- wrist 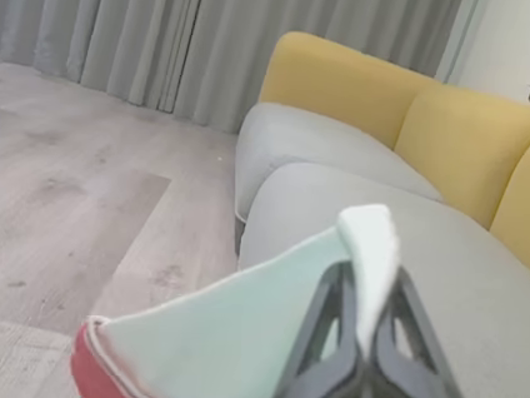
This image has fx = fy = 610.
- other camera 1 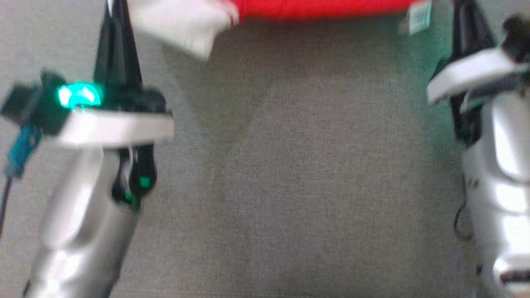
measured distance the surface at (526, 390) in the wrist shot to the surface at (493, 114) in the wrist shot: 1.33 m
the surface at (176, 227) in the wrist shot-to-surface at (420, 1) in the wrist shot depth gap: 1.64 m
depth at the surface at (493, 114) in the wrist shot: 1.76 m
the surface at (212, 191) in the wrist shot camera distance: 2.30 m
